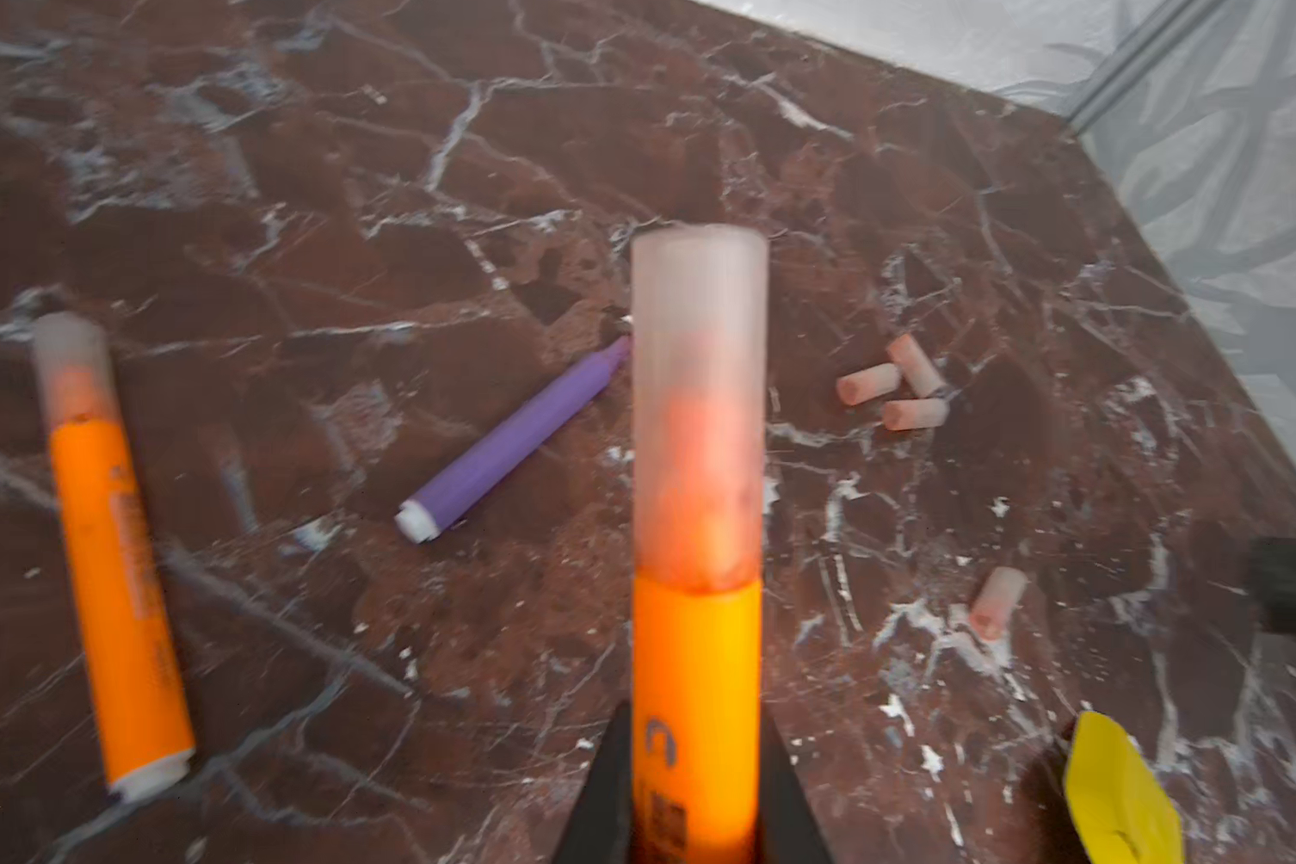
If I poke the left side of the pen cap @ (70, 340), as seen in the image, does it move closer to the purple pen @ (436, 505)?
yes
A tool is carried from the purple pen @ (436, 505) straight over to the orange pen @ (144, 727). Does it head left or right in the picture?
left
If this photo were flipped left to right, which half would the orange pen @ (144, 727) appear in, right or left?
right
